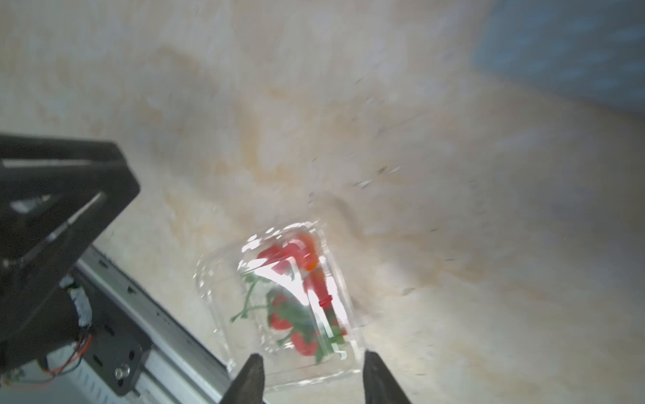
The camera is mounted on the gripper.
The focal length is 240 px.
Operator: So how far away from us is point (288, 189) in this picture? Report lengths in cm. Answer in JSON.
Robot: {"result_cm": 18}
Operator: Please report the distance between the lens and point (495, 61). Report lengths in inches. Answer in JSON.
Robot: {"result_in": 6}
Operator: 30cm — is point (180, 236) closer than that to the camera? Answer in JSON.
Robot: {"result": true}
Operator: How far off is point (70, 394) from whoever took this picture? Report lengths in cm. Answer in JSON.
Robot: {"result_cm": 25}
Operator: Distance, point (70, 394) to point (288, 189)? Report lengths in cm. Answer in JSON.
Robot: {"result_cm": 33}
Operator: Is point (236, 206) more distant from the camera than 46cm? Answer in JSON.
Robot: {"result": false}
